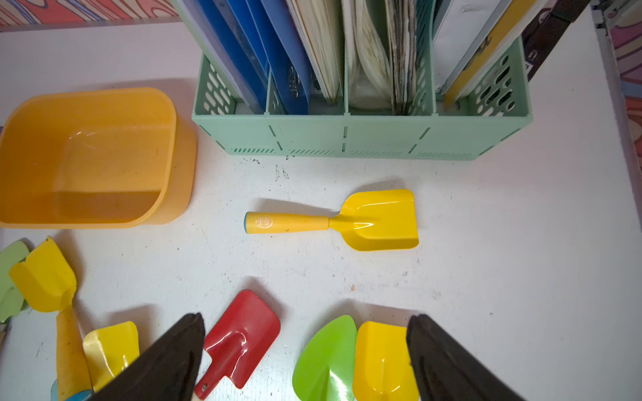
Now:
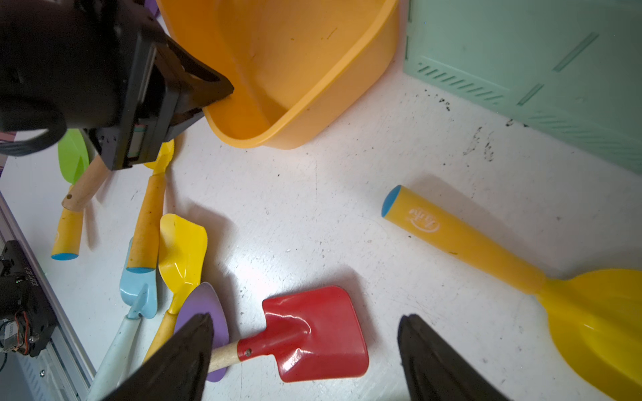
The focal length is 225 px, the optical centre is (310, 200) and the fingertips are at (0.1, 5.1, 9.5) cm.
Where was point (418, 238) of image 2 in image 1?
[276, 235]
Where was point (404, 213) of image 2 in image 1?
[254, 224]
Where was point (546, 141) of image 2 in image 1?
[304, 159]
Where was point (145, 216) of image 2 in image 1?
[65, 349]
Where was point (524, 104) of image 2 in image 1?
[282, 149]
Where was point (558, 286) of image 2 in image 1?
[336, 217]
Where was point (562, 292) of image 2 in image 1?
[339, 219]
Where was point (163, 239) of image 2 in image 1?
[90, 358]
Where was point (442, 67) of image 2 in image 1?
[242, 146]
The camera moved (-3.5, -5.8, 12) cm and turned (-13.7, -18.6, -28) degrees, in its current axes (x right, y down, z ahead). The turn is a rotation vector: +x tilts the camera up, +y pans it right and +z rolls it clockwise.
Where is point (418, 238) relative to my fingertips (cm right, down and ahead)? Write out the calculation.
Match in image 1: (276, 235)
Lens distortion: small
Corrected for the turn = (276, 235) rotated by (13.7, 18.6, 28) degrees = (348, 180)
Shift in x = 348 - 418 = -70 px
Pixels from centre = 348 - 310 = 38 px
Depth = (focal length * move right - pixels from centre * move ahead) / shift = (225 * (-3.5) - 38 * 12) / (-70) = (-787.5 - 456) / (-70) = -1243.5 / (-70) = 17.8 cm
Right of the camera ≈ 8.5 cm
Down from the camera ≈ 2.8 cm
Offset = (right, down, depth) - fingertips = (8.5, 2.8, 17.8) - (0.1, 5.1, 9.5) = (8.4, -2.3, 8.3) cm
Is that point where the fingertips would close? no
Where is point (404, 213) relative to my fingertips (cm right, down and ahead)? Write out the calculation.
Match in image 1: (254, 224)
Lens distortion: small
Corrected for the turn = (254, 224) rotated by (13.7, 18.6, 28) degrees = (334, 160)
Shift in x = 334 - 404 = -70 px
Pixels from centre = 334 - 310 = 24 px
Depth = (focal length * move right - pixels from centre * move ahead) / shift = (225 * (-3.5) - 24 * 12) / (-70) = (-787.5 - 288) / (-70) = -1075.5 / (-70) = 15.4 cm
Right of the camera = (x - centre x) * depth / focal length = (404 - 310) * 15.4 / 225 = 6.4 cm
Down from the camera = (y - centre y) * depth / focal length = (213 - 200) * 15.4 / 225 = 0.9 cm
Offset = (right, down, depth) - fingertips = (6.4, 0.9, 15.4) - (0.1, 5.1, 9.5) = (6.3, -4.2, 5.9) cm
Is that point where the fingertips would close? no
